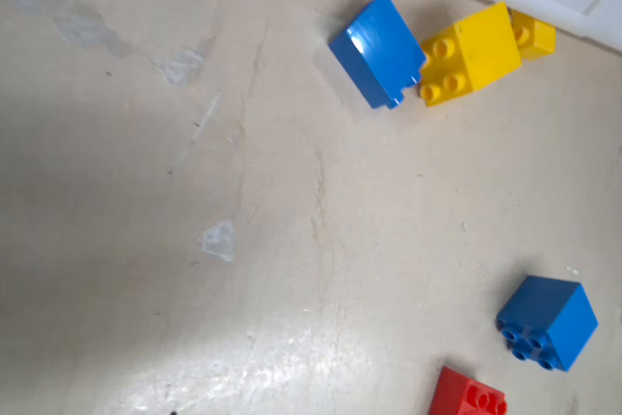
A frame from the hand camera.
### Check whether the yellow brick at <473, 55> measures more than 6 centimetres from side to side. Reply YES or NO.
NO.

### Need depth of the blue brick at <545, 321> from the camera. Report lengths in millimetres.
217

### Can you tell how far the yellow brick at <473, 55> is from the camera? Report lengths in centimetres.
18.4

